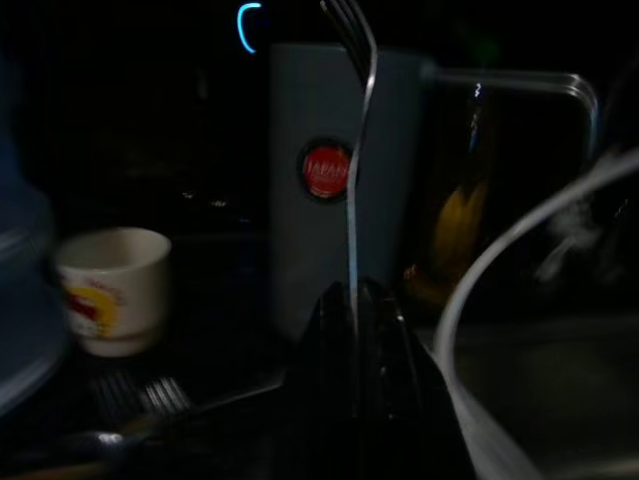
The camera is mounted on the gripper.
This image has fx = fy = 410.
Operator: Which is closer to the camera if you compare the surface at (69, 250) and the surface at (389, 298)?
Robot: The surface at (389, 298)
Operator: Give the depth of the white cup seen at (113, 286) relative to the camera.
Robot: 29.1 centimetres
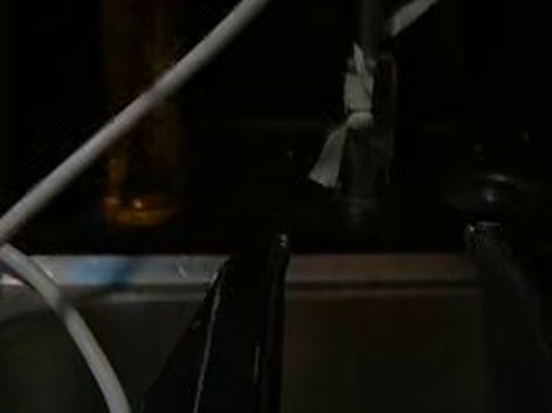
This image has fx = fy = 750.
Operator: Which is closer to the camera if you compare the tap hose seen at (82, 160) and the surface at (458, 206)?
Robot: The tap hose seen at (82, 160)
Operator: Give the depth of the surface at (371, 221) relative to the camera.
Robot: 51.8 centimetres
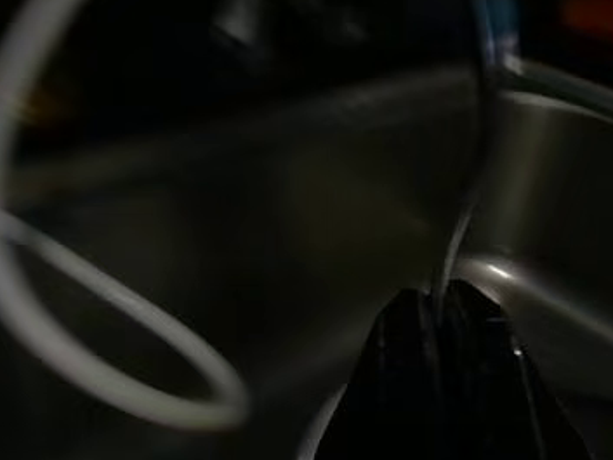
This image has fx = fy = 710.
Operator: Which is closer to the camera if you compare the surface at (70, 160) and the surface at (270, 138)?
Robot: The surface at (70, 160)
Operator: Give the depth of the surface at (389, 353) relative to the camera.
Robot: 8.6 centimetres
